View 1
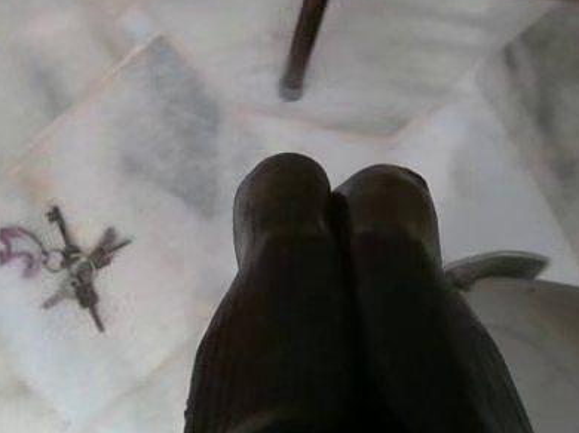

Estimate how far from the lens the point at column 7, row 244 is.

65.4 cm.

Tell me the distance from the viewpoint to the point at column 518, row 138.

62.0 cm.

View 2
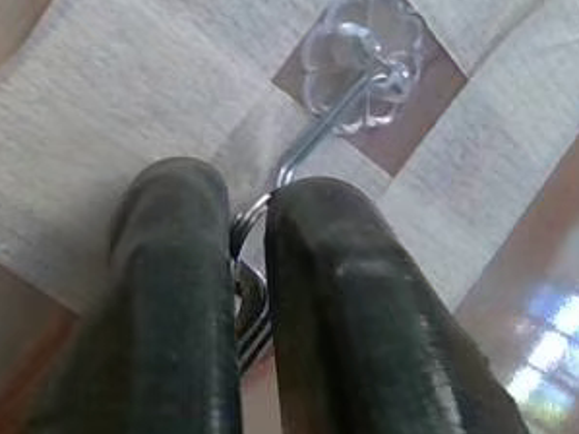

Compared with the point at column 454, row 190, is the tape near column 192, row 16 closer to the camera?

Yes.

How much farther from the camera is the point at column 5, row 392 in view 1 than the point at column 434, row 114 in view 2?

53.3 cm.

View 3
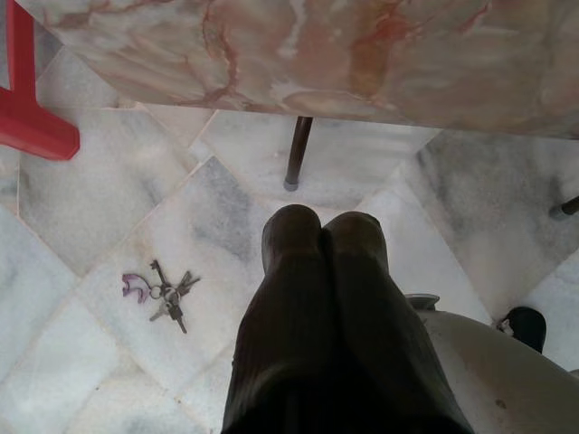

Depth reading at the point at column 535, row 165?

62.8 cm.

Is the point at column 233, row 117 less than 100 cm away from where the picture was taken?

Yes.

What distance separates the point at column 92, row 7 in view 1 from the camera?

62.3 cm.

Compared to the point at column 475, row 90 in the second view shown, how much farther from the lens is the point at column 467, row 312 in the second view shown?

2.6 cm.

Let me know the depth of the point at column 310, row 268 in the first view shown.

6.9 cm.

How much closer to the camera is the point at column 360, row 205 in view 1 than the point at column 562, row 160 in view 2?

7.8 cm.

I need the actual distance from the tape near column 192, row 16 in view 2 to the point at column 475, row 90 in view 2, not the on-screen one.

5.7 cm.

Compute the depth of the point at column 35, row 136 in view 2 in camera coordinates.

9.7 cm.

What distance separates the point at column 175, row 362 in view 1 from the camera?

65.8 cm.

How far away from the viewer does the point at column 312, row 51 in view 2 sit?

11.6 cm.

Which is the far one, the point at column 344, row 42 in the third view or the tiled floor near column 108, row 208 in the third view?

The tiled floor near column 108, row 208 in the third view.

